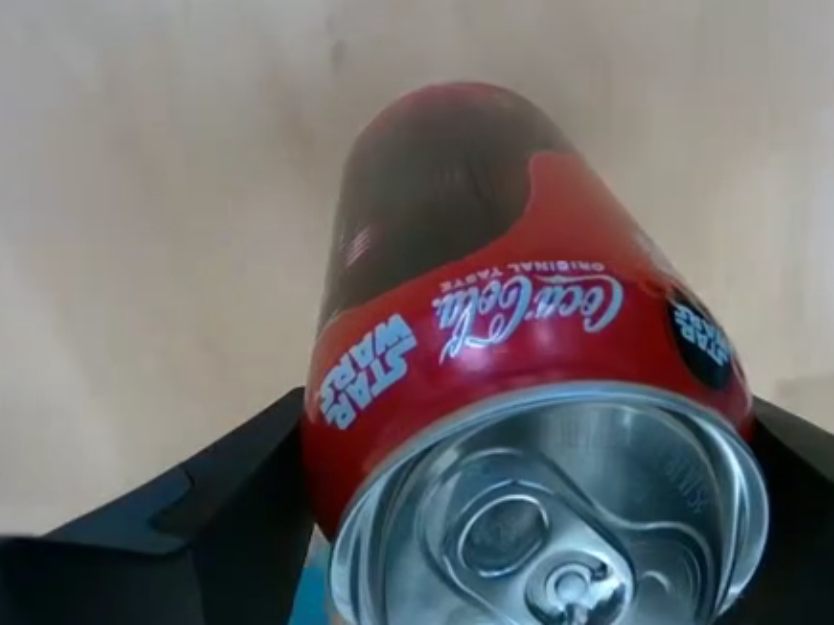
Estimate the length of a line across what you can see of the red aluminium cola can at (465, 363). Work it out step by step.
Real size ≈ 5.6 cm
Opposite edges: (310, 365), (734, 361)
Apparent size = √((734 − 310)² + (365 − 361)²) = 424 px
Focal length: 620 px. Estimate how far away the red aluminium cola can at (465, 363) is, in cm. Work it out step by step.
Distance = focal length × real size / apparent size = 620 × 5.6 / 424 = 8.2 cm
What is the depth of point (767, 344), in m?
0.223
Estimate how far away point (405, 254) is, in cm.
8.7
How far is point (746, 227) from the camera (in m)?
0.201
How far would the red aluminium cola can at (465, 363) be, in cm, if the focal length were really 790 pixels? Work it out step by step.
Distance = focal length × real size / apparent size = 790 × 5.6 / 424 = 10.4 cm
